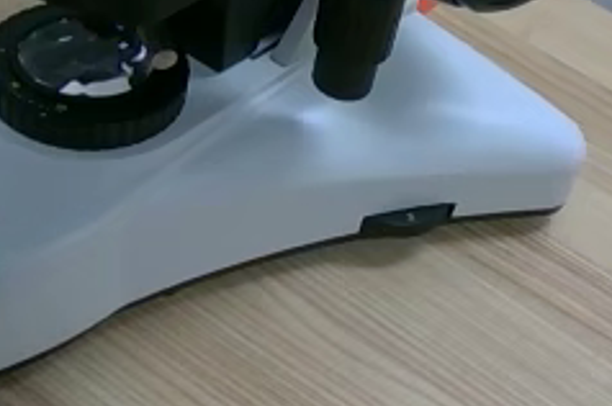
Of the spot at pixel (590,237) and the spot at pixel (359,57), the spot at pixel (590,237) is lower.
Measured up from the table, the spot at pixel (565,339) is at 0.0 cm.
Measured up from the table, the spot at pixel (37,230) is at 6.3 cm.
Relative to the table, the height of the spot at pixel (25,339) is 2.8 cm.
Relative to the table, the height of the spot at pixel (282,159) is 5.9 cm.
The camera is 30.7 cm above the table.
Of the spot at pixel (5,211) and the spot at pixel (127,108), the spot at pixel (127,108) is higher.
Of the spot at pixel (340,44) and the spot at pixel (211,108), the spot at pixel (211,108) is lower.
